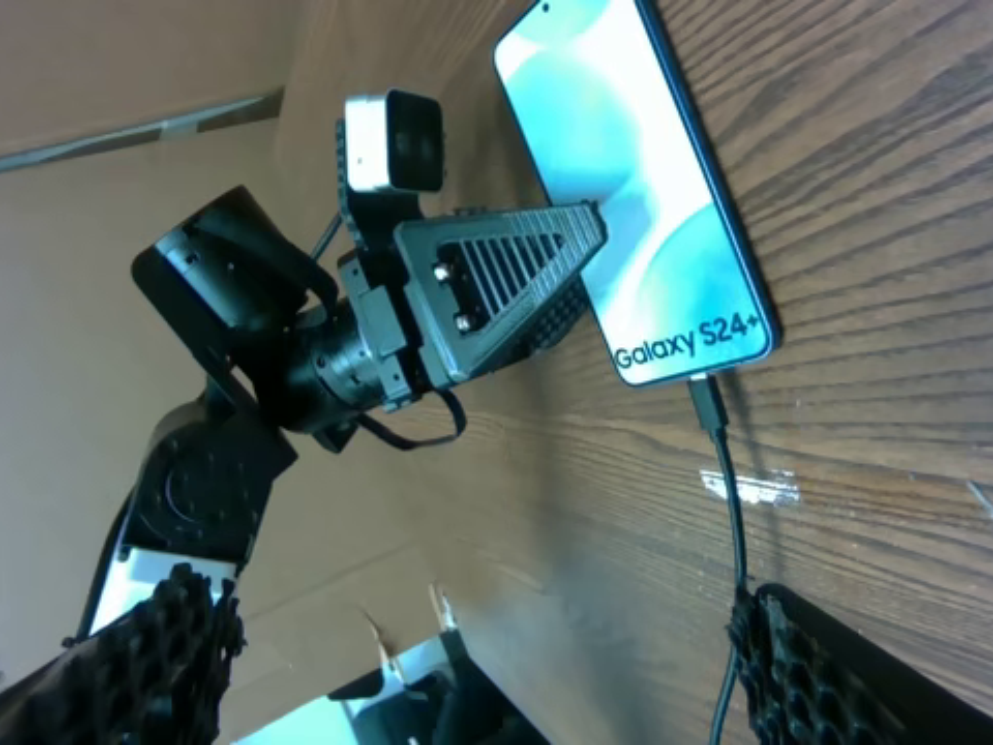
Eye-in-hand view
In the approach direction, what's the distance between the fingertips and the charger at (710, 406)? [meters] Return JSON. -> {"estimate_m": 0.170}
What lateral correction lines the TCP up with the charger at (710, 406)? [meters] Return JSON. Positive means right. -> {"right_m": 0.085}
